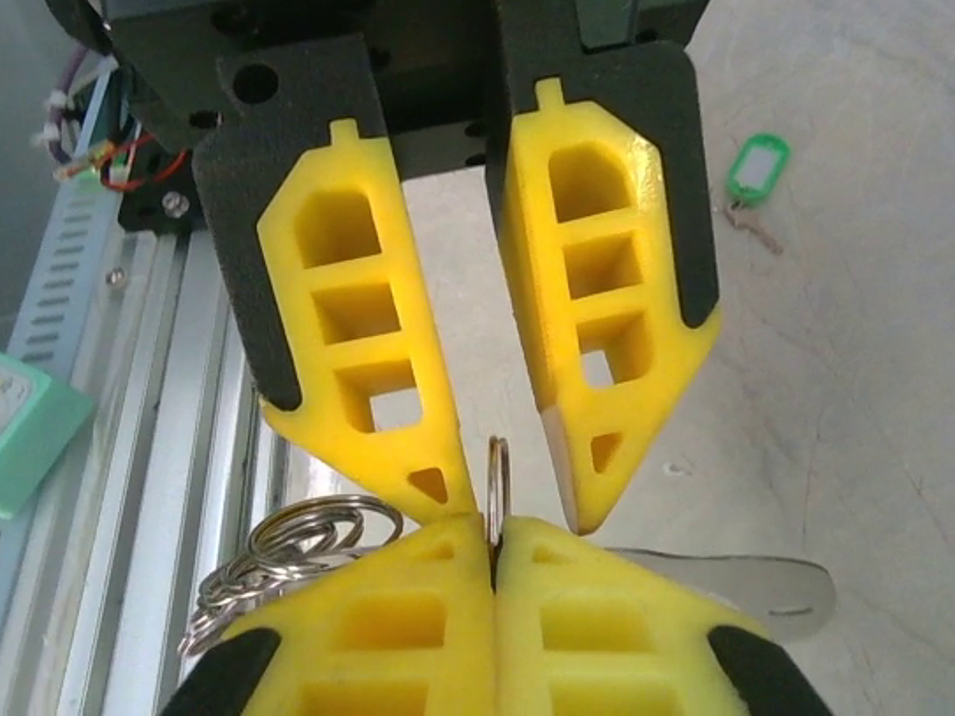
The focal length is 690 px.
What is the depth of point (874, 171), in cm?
34.2
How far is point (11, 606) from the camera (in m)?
0.28
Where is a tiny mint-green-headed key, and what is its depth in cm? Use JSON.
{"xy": [755, 175], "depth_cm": 34.4}
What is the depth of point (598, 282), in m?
0.11
